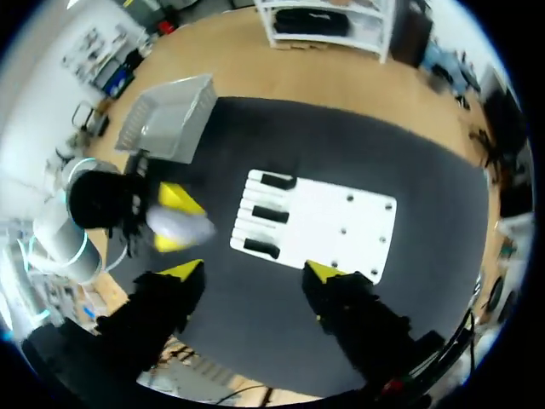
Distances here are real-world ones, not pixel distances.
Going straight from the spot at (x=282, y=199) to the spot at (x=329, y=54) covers 178cm.
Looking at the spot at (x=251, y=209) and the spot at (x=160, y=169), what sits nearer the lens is the spot at (x=251, y=209).
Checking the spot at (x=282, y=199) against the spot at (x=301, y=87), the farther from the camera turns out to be the spot at (x=301, y=87).
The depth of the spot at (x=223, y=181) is 38cm.
